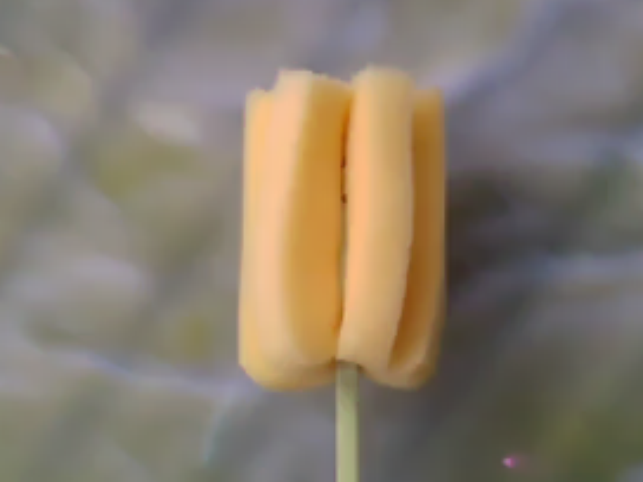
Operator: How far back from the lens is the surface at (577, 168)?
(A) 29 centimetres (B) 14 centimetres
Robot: A
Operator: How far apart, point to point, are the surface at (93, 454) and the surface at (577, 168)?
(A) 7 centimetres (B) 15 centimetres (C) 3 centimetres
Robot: B
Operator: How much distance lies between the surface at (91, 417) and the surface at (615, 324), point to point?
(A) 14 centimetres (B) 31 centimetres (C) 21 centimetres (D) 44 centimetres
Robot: A
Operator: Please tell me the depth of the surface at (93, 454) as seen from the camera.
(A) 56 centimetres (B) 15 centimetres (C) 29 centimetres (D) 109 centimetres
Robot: C
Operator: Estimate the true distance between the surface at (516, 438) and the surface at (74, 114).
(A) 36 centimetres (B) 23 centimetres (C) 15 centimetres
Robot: C
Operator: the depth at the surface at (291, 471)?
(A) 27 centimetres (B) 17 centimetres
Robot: A
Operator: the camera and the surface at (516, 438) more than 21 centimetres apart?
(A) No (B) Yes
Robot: B
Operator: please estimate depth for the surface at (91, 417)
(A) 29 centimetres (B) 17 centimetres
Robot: A
